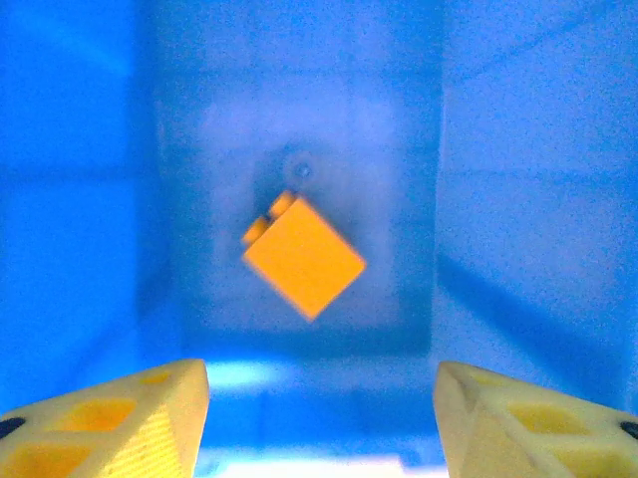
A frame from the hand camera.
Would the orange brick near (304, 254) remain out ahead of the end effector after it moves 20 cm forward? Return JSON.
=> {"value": false}
